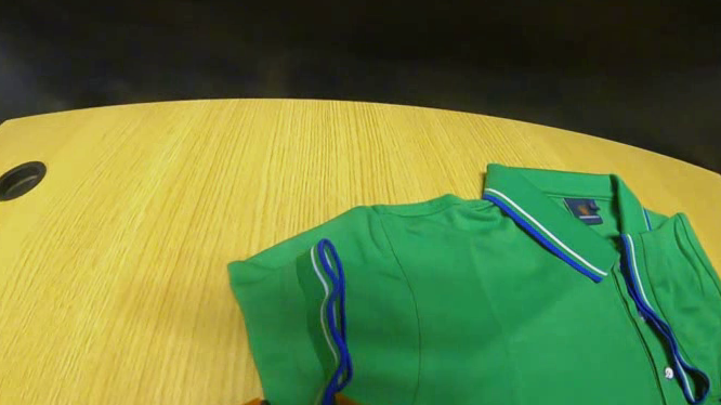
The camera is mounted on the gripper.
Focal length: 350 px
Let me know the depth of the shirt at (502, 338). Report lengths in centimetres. 15.0 centimetres
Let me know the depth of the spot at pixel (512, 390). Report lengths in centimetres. 12.9 centimetres
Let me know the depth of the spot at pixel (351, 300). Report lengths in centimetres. 15.4 centimetres
